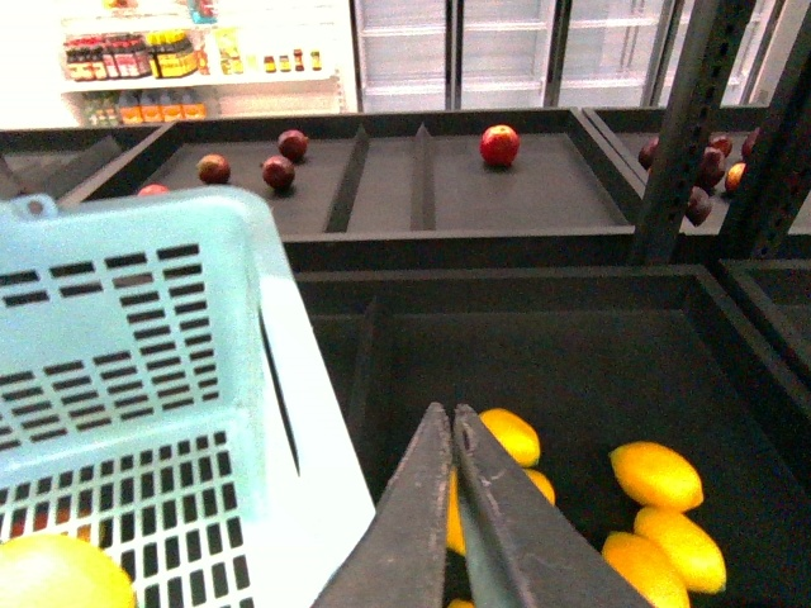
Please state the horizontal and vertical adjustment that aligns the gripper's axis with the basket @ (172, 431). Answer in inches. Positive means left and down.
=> 7.3, 7.9
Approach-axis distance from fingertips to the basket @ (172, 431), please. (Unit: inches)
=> 8.1
